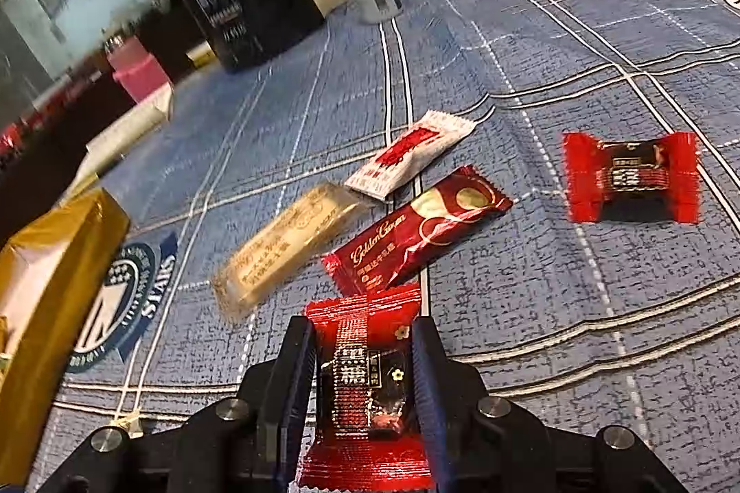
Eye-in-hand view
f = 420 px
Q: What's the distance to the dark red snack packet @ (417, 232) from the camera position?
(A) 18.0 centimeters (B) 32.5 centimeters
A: A
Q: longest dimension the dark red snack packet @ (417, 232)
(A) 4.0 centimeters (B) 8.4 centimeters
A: B
